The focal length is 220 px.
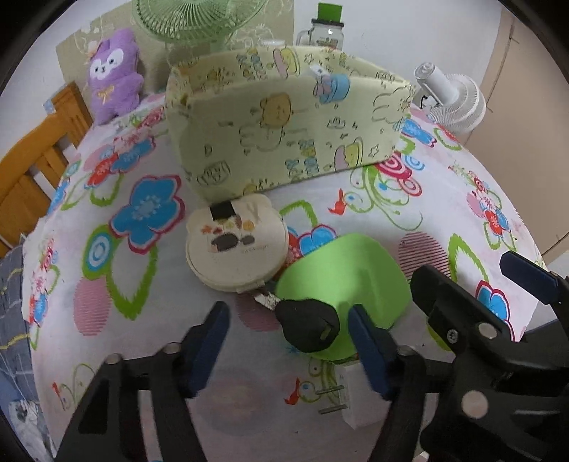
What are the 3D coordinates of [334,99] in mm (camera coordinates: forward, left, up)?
(118, -31, 98)

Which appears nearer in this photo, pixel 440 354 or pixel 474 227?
pixel 440 354

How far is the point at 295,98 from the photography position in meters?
0.107

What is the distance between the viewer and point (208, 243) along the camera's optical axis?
0.484ft

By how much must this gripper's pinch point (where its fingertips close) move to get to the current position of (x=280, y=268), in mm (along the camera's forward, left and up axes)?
(19, 4, 21)

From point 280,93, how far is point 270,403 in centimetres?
18.3

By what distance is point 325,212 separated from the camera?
0.572 ft

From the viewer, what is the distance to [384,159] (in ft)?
0.652

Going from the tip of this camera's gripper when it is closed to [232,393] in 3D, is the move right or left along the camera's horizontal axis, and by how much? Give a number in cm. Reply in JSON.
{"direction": "left", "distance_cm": 3.4}

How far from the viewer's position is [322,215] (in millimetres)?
173

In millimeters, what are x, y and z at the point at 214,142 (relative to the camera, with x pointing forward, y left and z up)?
(116, 44, 64)

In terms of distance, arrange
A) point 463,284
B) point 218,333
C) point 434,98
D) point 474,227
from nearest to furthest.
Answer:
1. point 218,333
2. point 463,284
3. point 474,227
4. point 434,98

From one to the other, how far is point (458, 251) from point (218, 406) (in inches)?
9.23

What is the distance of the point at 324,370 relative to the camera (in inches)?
4.70

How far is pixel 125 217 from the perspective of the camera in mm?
169

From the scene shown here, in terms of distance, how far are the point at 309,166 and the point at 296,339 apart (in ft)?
0.432

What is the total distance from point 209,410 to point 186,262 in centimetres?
10.7

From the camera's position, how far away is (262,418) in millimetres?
103

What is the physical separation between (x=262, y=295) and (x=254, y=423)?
0.085 metres

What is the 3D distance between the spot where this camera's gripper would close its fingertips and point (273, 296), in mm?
11

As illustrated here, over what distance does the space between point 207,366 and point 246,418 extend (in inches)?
2.48

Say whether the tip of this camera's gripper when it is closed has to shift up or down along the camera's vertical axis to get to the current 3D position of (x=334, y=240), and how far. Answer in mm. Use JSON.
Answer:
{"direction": "up", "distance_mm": 41}

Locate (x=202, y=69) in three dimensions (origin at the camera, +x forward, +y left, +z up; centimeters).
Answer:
(16.6, 9.3, 19.7)

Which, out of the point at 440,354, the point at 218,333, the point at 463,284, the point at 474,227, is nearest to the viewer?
the point at 218,333

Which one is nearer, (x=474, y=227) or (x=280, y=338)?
(x=280, y=338)

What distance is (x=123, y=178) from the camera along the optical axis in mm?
196
